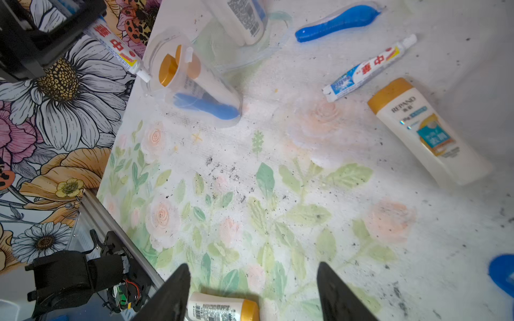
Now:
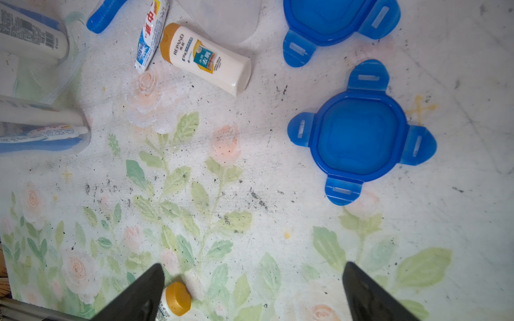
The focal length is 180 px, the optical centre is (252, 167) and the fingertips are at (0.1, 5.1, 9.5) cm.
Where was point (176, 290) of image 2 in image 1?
[254, 310]
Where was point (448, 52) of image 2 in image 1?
out of view
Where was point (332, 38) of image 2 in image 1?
out of view
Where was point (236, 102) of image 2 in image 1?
[430, 190]
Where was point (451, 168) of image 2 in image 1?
out of view
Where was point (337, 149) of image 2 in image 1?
out of view
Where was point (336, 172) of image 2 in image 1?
out of view
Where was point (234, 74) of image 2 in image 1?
[470, 175]
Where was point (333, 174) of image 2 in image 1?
out of view
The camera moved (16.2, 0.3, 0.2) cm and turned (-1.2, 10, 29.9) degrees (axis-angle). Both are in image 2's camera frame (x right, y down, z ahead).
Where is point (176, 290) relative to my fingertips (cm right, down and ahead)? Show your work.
Same point in image 1: (254, 310)
Lens distortion: small
With the camera's turn undone = (254, 310) rotated by (1.2, -10, -29.9) degrees = (292, 290)
Shift in x = 292 - 176 = 116 px
Pixels from centre = 292 - 252 = 40 px
Depth = (focal length * move right - pixels from centre * move ahead) / shift = (180 * 16.2 - 40 * 0.2) / 116 = (2916 - 8) / 116 = 2908 / 116 = 25.1 cm
Right of the camera ≈ -10.6 cm
Down from the camera ≈ 15.9 cm
Offset = (right, down, depth) - fingertips = (-10.6, 15.9, 25.1) - (0.1, 5.1, 9.5) = (-10.7, 10.8, 15.6) cm
Between the fingers? no
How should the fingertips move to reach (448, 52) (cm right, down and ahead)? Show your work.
Same point in image 1: out of view, so can't triangulate
Estimated depth ≈ 15.8 cm
Right of the camera ≈ 17.2 cm
Down from the camera ≈ -9.4 cm
Offset = (right, down, depth) - fingertips = (17.2, -9.4, 15.8) - (0.1, 5.1, 9.5) = (17.1, -14.5, 6.3) cm
Between the fingers? no
